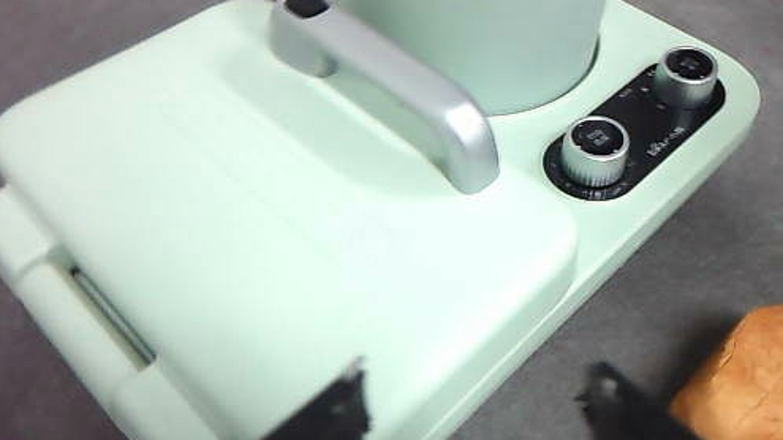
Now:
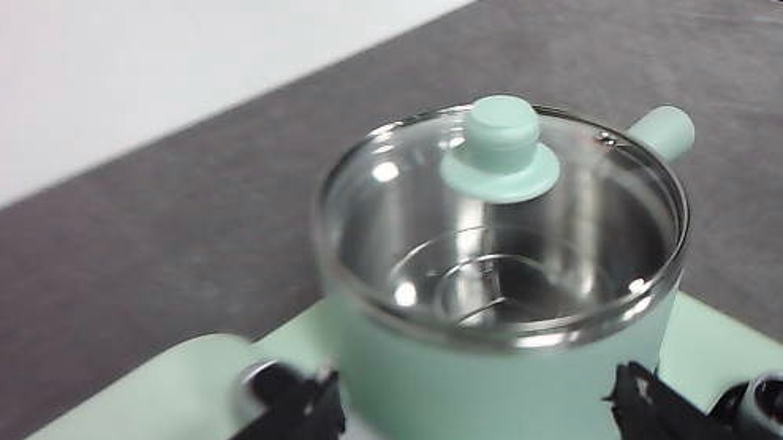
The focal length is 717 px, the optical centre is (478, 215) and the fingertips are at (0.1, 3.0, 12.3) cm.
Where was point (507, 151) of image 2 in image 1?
out of view
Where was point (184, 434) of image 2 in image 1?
[236, 53]
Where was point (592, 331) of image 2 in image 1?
out of view
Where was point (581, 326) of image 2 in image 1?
out of view
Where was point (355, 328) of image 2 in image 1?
out of view
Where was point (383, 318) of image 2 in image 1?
out of view
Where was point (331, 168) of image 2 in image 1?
out of view
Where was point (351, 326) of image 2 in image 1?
out of view
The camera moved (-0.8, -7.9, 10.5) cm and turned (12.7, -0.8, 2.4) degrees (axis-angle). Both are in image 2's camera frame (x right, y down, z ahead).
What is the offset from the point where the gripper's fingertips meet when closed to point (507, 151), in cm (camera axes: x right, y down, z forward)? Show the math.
Same point in image 1: out of view, so can't triangulate
Estimated depth: about 28.2 cm
Right of the camera = (x - centre x) * depth / focal length = (507 - 478) * 28.2 / 717 = 1.1 cm
Down from the camera = (y - centre y) * depth / focal length = (151 - 215) * 28.2 / 717 = -2.5 cm
From the fingertips = (right, down, depth) - fingertips = (1.1, -2.5, 28.2) - (0.1, 3.0, 12.3) = (1.0, -5.5, 15.9) cm
Between the fingers? no
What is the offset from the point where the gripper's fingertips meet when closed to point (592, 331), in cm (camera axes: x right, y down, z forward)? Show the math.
Same point in image 1: out of view, so can't triangulate
Estimated depth: about 25.2 cm
Right of the camera = (x - centre x) * depth / focal length = (592 - 478) * 25.2 / 717 = 4.0 cm
Down from the camera = (y - centre y) * depth / focal length = (331 - 215) * 25.2 / 717 = 4.1 cm
From the fingertips = (right, down, depth) - fingertips = (4.0, 4.1, 25.2) - (0.1, 3.0, 12.3) = (3.9, 1.1, 12.9) cm
Between the fingers? no
